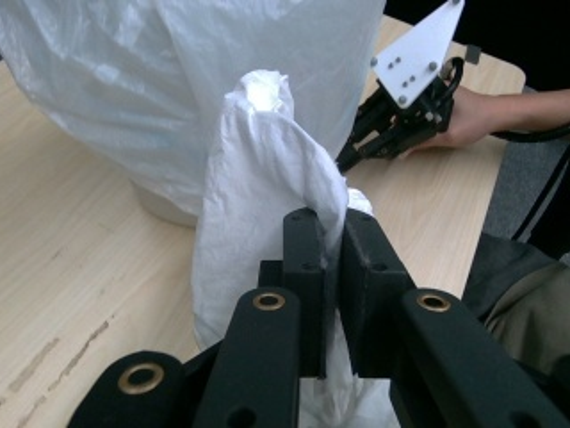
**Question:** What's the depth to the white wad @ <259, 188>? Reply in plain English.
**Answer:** The white wad @ <259, 188> lies at roughly 12.0 centimeters from the camera.

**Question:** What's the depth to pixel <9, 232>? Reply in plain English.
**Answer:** Pixel <9, 232> lies at roughly 36.0 centimeters from the camera.

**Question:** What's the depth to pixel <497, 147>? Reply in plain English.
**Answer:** Pixel <497, 147> lies at roughly 47.8 centimeters from the camera.

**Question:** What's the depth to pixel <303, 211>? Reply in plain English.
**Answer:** Pixel <303, 211> lies at roughly 11.1 centimeters from the camera.

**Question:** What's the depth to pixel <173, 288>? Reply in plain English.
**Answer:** Pixel <173, 288> lies at roughly 34.5 centimeters from the camera.

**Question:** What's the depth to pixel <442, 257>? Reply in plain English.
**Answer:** Pixel <442, 257> lies at roughly 38.7 centimeters from the camera.

